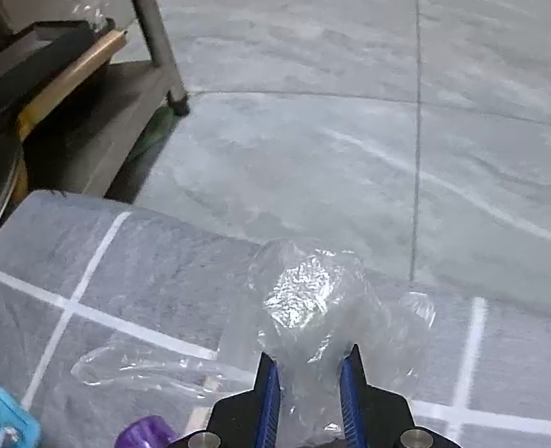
Along the camera's viewing axis, point 183,330 is 23.5 centimeters out.
From the lens, the plastic wrap near 319,301 is about 12.1 centimeters away.
From the camera's viewpoint, the farther of point 547,53 and point 299,159 is point 547,53.
